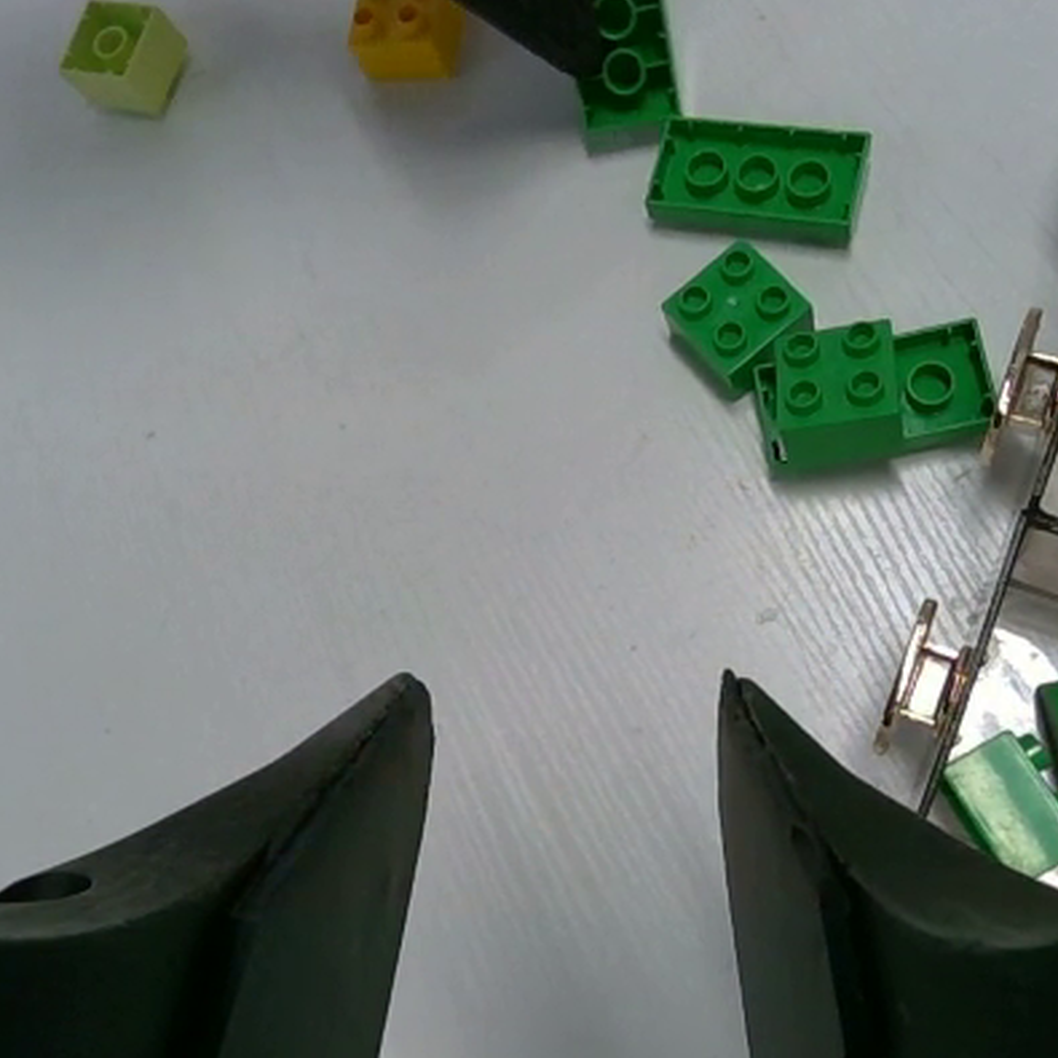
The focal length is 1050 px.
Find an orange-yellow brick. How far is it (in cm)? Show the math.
Location: (405, 33)
Opposite edges: (354, 11), (461, 35)
Size in the image = √((461 - 354)² + (35 - 11)²) = 110 px
Actual size ≈ 3.7 cm
Distance = focal length × actual size / size in the image = 1050 × 3.7 / 110 = 35.3 cm
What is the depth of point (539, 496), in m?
0.32
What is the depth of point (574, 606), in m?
0.31
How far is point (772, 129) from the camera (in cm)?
31.9
